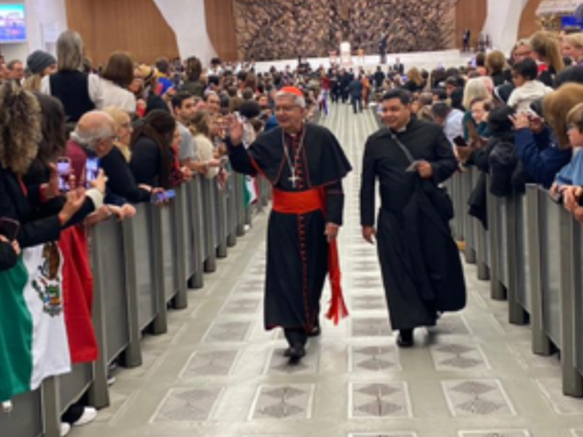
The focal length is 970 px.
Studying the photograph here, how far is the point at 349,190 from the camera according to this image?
13.8 m

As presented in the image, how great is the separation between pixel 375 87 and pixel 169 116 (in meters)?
21.8

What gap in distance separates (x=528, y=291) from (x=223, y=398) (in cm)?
198

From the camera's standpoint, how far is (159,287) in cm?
626

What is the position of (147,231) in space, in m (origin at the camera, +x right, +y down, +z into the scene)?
(-0.90, 0.08, 6.02)

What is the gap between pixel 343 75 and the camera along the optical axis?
1187 inches

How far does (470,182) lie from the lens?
7852 mm

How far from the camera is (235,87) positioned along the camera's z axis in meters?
15.2

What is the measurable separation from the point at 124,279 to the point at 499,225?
269 cm

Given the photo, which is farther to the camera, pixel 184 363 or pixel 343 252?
pixel 343 252

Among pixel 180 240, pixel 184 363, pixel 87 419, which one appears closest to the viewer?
pixel 87 419

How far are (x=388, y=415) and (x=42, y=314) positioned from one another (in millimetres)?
1724

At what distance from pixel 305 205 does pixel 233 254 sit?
3839mm

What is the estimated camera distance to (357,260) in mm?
8908

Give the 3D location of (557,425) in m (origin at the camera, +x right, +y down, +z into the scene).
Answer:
(1.18, 0.92, 4.30)

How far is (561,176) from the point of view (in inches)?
182

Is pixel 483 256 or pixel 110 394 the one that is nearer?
pixel 110 394

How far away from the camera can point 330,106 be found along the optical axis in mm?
29840

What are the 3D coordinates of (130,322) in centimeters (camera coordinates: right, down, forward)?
(-90, 58, 543)

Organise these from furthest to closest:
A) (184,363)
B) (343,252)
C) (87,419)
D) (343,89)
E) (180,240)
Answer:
(343,89), (343,252), (180,240), (184,363), (87,419)

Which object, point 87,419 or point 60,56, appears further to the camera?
point 60,56

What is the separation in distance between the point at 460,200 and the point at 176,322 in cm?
308

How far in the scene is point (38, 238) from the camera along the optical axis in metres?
3.62
